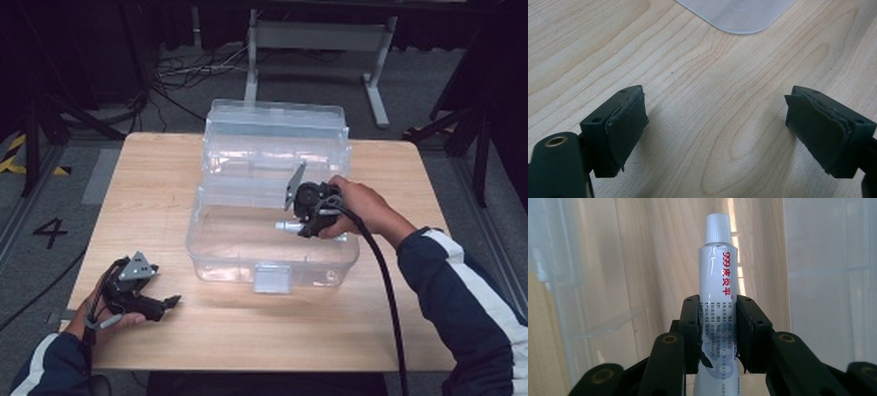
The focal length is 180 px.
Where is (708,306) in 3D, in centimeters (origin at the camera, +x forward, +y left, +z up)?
(9.7, -0.4, -0.5)

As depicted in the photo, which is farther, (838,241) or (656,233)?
(838,241)

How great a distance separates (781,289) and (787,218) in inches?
3.21

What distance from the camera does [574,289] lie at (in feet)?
0.588

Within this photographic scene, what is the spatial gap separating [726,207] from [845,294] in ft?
0.590

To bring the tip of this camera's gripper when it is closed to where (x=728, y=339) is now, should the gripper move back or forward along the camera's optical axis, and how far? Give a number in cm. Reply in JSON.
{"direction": "back", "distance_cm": 1.8}

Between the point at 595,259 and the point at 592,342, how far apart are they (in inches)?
3.39

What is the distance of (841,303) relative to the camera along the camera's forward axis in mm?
222

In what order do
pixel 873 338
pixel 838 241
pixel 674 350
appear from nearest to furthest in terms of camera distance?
1. pixel 674 350
2. pixel 838 241
3. pixel 873 338

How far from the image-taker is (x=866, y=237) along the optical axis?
0.711 ft

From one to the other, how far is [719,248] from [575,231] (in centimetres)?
16.0

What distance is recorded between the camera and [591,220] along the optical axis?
0.577 feet

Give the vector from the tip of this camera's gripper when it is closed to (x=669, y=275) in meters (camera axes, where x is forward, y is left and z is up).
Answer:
(0.078, 0.044, 0.029)

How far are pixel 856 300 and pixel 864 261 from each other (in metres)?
0.049

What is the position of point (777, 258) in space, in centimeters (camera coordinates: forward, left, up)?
(20.5, -8.6, 4.4)

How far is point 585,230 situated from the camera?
0.176m

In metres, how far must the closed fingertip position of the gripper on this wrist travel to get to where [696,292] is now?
0.085

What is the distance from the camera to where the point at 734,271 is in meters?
0.100

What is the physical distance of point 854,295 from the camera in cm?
22.3

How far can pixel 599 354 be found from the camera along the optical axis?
188 mm

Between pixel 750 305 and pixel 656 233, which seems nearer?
pixel 750 305

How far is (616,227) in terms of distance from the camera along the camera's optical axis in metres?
0.180

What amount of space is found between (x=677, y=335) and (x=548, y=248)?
18.2 centimetres

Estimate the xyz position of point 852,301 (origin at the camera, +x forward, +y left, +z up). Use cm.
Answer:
(22.4, -19.0, -0.6)

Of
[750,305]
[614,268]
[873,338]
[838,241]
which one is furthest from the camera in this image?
[873,338]

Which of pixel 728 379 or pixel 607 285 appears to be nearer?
pixel 728 379

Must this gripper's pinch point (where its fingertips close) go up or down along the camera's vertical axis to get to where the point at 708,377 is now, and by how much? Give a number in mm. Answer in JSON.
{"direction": "down", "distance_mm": 35}
